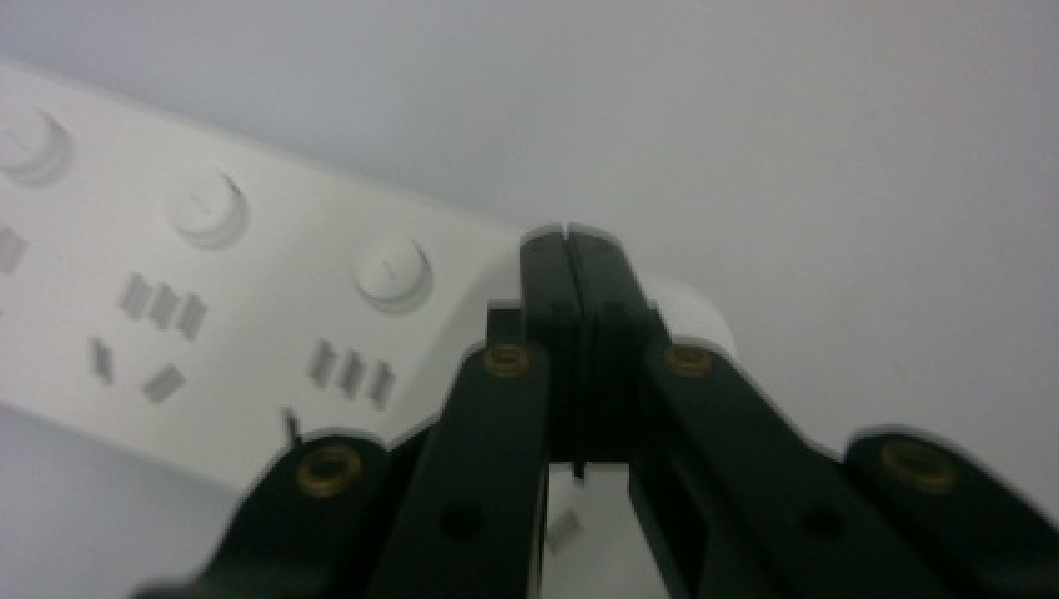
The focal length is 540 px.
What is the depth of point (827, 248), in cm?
14.4
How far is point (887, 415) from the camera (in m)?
0.137
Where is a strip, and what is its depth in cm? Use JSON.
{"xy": [226, 288], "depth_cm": 11.2}
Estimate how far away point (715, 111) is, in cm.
15.1
